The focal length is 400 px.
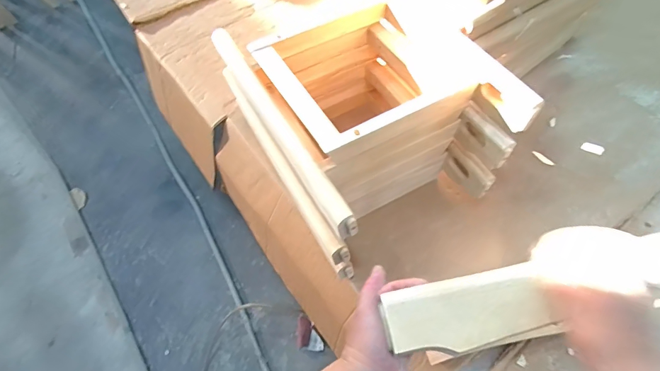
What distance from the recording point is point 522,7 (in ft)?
2.53

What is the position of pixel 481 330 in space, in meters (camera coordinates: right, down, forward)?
(0.151, 0.145, 0.397)

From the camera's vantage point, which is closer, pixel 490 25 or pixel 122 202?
pixel 490 25

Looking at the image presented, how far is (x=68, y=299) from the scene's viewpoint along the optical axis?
4.890ft

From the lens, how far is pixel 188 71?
106.9cm

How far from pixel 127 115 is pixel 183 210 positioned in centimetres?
63.3

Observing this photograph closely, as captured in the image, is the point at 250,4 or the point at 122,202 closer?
the point at 250,4

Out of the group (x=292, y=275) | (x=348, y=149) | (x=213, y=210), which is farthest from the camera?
(x=213, y=210)

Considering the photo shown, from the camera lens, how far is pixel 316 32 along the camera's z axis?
74.7cm

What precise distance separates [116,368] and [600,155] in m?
1.56

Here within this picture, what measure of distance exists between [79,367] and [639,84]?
190.0 centimetres

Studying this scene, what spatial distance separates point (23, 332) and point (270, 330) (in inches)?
36.27

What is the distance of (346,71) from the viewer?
0.87 m

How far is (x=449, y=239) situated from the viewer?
78.4 centimetres

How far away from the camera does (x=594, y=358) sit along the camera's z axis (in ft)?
1.19

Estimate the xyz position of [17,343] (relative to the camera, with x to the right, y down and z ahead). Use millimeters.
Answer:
(-1125, 570, 1429)

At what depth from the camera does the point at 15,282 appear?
1548 millimetres

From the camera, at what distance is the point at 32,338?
1431mm

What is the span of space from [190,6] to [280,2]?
0.28 m

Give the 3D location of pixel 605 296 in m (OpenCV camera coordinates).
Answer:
(0.263, 0.106, 0.380)

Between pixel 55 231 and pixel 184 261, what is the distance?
1.963 feet

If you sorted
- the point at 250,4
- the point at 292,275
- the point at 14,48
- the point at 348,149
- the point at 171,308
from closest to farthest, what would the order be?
1. the point at 348,149
2. the point at 292,275
3. the point at 250,4
4. the point at 171,308
5. the point at 14,48

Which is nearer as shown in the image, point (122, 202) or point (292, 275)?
point (292, 275)
